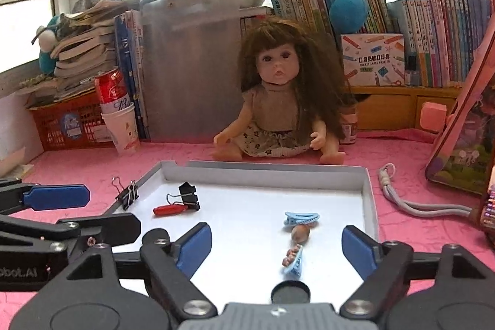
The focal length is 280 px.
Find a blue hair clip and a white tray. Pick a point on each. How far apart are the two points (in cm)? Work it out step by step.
Blue hair clip: at (293, 218), depth ≈ 29.7 cm
White tray: at (244, 202), depth ≈ 35.2 cm
Offset in the image plane ≈ 6.1 cm
Depth offset = 35.2 − 29.7 = 5.5 cm
Straight-line distance = √(offset in the image plane² + depth offset²) = √(6.1² + 5.5²) = 8.2 cm
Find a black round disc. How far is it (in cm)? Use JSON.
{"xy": [289, 291], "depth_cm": 22.1}
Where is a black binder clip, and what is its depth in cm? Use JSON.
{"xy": [126, 196], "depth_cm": 32.4}
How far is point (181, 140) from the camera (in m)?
0.56
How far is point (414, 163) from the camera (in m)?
0.41
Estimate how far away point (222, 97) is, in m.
0.54
